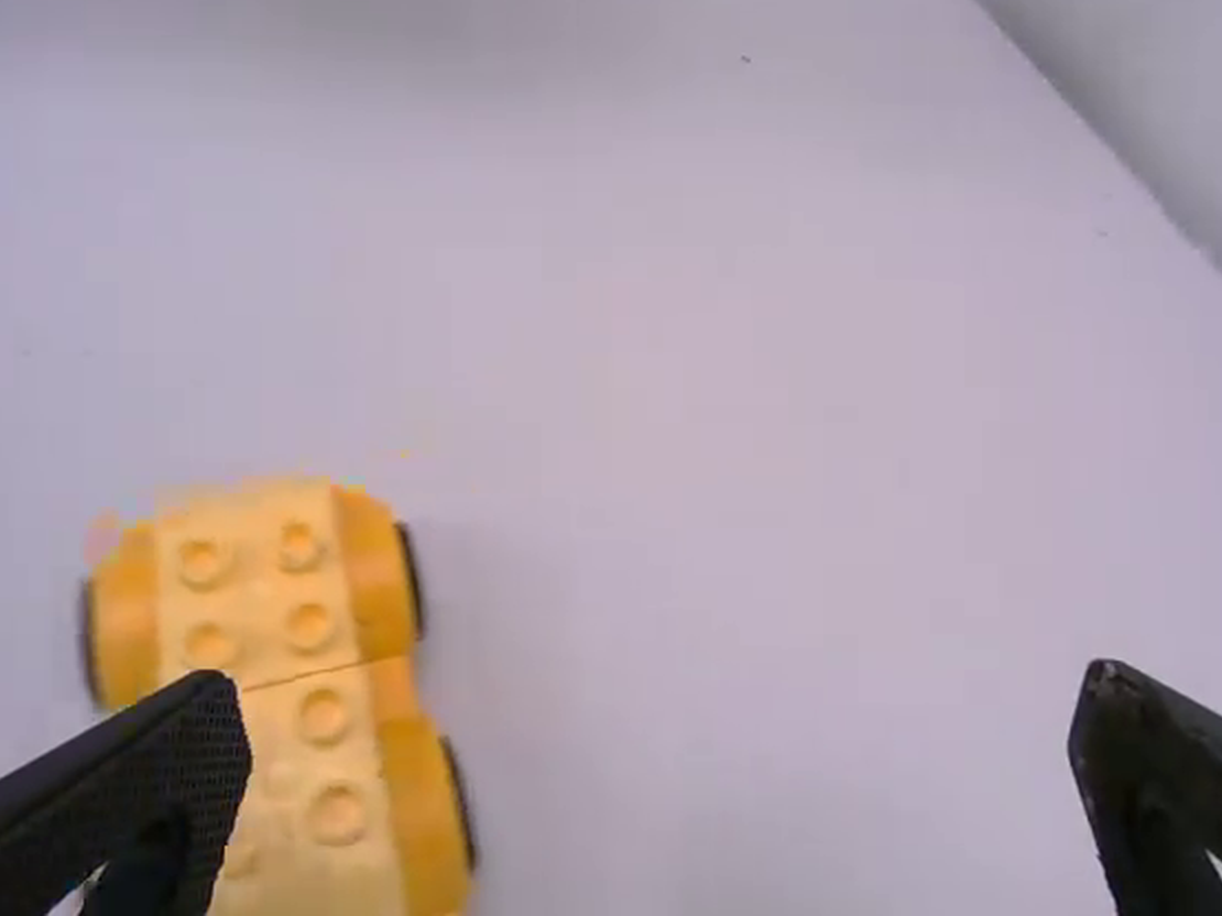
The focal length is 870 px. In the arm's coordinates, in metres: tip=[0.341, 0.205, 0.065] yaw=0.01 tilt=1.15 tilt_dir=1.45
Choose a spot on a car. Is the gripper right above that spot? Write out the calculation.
Car: at (280, 619)
Spot straight below the gripper: (518, 881)
Offset right in the picture ≈ -0.051 m
Offset up in the picture ≈ 0.033 m
Picture right, in the arm's axes = (cos(yaw), sin(yaw)) = (cos(0.01), sin(0.01)) = (1.000, 0.010)
Picture up, in the arm's axes = (-sin(yaw), cos(yaw)) = (-0.010, 1.000)
Move = offset right * picture right + offset up * picture up = -0.051 * (1.000, 0.010) + 0.033 * (-0.010, 1.000) = (-0.051, 0.032) m
Target = tip + move = (0.341, 0.205) + (-0.051, 0.032) = (0.290, 0.237) m
Distance to move = sqrt((-0.051)^2 + 0.032^2) = 0.060 m
Lined up (within 0.02 m)? 0.060 >= 0.02, so no
